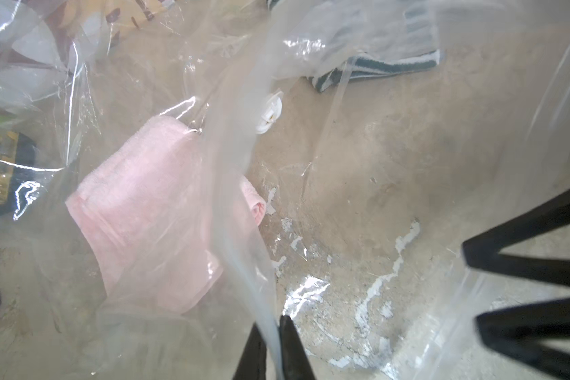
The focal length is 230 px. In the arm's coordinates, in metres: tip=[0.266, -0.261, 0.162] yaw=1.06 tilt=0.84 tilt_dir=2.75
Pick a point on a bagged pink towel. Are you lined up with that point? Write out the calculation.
Bagged pink towel: at (140, 182)
Going straight down, the gripper lands at: (294, 306)
Offset right in the picture ≈ -0.172 m
Offset up in the picture ≈ 0.124 m
Picture right, in the arm's axes = (cos(yaw), sin(yaw)) = (cos(1.06), sin(1.06)) = (0.489, 0.872)
Picture up, in the arm's axes = (-sin(yaw), cos(yaw)) = (-0.872, 0.489)
Move = offset right × picture right + offset up × picture up = -0.172 × (0.489, 0.872) + 0.124 × (-0.872, 0.489) = (-0.192, -0.089) m
Target = tip + move = (0.266, -0.261) + (-0.192, -0.089) = (0.074, -0.350) m
Length of the move = √((-0.192)² + (-0.089)²) = 0.212 m
Lined up (within 0.02 m)? 0.212 ≥ 0.02, so no
